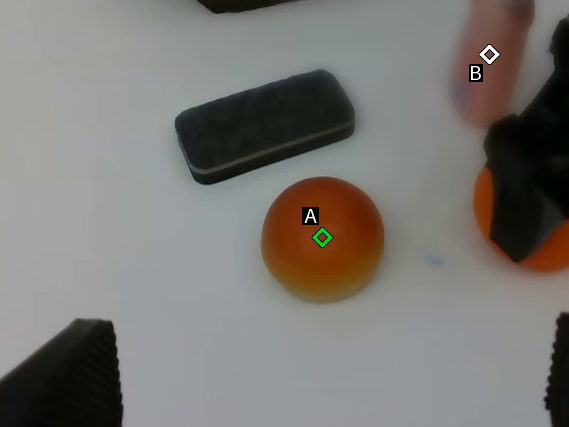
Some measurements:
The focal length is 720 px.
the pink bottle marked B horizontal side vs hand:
right
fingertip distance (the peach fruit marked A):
10 in
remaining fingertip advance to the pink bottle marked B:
12 in
